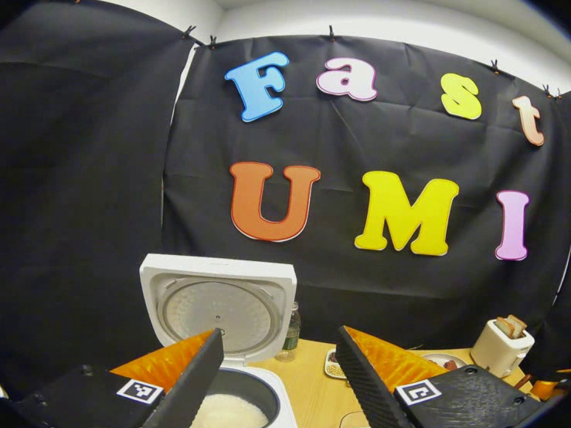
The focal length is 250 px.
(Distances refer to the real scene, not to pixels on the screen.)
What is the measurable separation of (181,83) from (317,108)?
0.59m

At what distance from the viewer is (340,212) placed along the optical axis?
77.1 centimetres

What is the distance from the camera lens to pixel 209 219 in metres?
0.83

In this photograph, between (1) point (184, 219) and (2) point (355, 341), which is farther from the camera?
(1) point (184, 219)

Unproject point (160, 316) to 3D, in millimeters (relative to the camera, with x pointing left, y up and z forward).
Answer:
(199, -181, 322)

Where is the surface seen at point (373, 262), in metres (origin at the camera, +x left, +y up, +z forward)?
(-0.283, -0.174, 0.740)

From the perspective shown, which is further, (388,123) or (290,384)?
(388,123)

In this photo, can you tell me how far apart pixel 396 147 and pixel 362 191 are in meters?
0.20

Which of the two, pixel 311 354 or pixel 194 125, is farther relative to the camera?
pixel 194 125

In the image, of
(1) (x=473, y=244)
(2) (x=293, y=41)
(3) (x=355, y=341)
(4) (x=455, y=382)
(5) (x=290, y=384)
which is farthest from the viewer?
(2) (x=293, y=41)

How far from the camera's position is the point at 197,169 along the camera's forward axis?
0.84 meters

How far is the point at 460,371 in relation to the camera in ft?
0.20

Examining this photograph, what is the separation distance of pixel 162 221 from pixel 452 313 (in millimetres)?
1136

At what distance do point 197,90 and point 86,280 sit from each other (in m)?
0.89

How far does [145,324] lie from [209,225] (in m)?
0.51

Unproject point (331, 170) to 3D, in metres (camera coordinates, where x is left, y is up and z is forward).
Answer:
(-0.147, 0.162, 0.779)

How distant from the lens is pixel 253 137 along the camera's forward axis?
82.5 cm

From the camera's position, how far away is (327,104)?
0.77 m

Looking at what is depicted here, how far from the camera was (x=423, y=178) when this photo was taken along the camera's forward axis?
2.278 ft

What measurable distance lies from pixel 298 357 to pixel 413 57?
123.0cm

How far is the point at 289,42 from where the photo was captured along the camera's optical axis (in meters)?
0.78

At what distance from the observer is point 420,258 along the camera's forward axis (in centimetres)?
70.3

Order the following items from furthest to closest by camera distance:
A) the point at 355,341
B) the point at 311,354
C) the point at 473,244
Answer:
the point at 473,244
the point at 311,354
the point at 355,341
